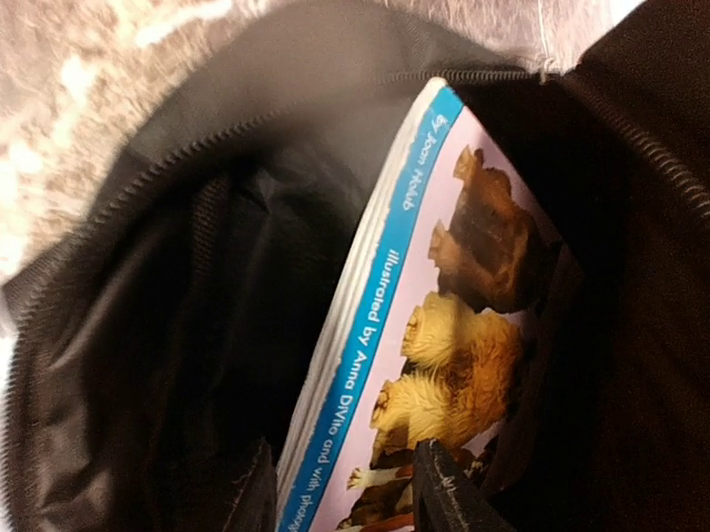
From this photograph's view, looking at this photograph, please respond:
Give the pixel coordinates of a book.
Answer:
(444, 300)

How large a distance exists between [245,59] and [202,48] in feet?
0.048

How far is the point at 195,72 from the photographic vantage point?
95 mm

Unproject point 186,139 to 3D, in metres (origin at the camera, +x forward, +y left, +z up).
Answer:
(0.097, 0.045, 0.036)

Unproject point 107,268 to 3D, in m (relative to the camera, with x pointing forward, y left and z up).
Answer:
(0.088, 0.063, -0.001)

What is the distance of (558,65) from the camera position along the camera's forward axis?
0.248 metres

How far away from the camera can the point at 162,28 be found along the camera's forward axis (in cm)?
8.5

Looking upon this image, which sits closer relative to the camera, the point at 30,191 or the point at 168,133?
the point at 30,191

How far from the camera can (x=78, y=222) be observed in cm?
8.3

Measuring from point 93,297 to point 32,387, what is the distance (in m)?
0.032

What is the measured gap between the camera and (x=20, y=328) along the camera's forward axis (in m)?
0.075

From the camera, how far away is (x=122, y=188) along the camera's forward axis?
88 mm

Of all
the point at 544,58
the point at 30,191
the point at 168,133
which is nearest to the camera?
the point at 30,191

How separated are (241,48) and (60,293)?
3.48 inches

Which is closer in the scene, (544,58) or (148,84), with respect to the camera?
(148,84)

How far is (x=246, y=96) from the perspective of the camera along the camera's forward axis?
0.106 meters

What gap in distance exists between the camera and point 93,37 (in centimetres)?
7.4

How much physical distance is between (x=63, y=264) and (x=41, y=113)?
0.040 metres
